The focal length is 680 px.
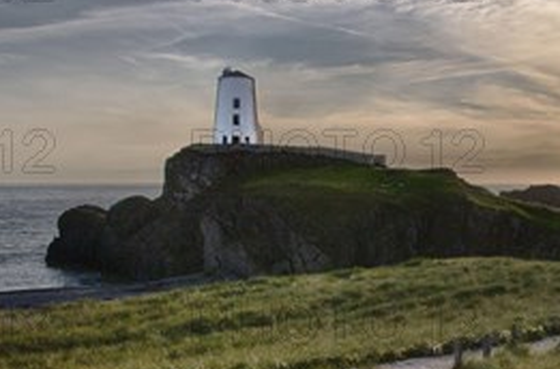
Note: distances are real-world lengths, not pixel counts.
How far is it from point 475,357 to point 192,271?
5516cm

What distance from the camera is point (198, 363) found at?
1661 centimetres

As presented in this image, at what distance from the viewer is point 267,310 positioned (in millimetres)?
26714

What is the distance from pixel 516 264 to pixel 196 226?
43723 mm

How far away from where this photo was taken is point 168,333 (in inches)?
958

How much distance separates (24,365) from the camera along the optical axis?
20.6m

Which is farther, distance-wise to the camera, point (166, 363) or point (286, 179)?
point (286, 179)

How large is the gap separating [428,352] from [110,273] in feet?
207

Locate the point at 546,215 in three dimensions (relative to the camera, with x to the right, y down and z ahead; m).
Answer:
(26.52, 3.16, 64.21)

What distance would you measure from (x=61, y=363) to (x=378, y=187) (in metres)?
50.5

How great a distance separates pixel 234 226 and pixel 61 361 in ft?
152

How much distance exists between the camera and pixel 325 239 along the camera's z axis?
199 feet

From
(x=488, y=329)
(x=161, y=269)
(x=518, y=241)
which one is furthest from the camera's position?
(x=161, y=269)

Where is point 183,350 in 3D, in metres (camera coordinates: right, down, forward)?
(-2.70, 4.88, 20.38)

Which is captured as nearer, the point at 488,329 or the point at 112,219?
the point at 488,329

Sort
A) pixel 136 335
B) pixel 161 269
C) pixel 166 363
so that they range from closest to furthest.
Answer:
pixel 166 363
pixel 136 335
pixel 161 269

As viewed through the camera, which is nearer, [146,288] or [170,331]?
[170,331]

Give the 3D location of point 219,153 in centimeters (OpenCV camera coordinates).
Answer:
(-640, -337, 7961)

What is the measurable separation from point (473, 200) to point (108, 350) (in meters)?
48.6

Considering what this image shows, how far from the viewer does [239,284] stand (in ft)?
117

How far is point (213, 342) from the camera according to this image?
21.7 meters

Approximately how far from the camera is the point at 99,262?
264 feet

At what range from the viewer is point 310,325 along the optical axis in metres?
23.9
